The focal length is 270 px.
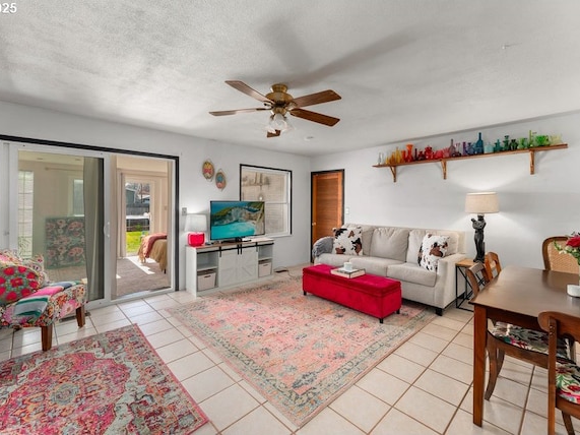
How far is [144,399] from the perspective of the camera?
1914mm

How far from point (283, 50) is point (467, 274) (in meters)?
1.99

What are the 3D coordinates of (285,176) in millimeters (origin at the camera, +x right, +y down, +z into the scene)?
(-87, -898, 5952)

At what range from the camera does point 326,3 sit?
1.48 metres

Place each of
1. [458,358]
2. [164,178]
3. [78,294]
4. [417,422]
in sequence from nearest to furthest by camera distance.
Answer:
[417,422]
[458,358]
[78,294]
[164,178]

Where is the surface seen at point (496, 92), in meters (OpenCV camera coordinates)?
(2.00, -1.21, 2.61)

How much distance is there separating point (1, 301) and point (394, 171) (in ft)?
17.4

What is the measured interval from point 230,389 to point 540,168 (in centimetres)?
434

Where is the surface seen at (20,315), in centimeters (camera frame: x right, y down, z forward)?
(-243, 88, 250)

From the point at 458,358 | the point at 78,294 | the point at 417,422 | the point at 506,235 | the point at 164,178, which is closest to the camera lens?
the point at 417,422

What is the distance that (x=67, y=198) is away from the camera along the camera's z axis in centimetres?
348

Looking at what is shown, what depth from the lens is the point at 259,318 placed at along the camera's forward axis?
10.6ft

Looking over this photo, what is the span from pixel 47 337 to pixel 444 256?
445 centimetres

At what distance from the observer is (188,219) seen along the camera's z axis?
4.22 meters

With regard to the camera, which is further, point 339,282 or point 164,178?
point 164,178

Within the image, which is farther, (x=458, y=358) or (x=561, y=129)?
(x=561, y=129)

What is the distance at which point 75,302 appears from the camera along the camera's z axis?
9.68 ft

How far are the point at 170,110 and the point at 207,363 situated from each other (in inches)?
106

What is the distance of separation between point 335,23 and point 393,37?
416mm

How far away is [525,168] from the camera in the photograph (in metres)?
3.53

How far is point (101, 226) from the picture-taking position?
3682 millimetres

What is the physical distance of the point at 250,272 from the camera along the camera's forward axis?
184 inches

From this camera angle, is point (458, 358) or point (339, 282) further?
point (339, 282)
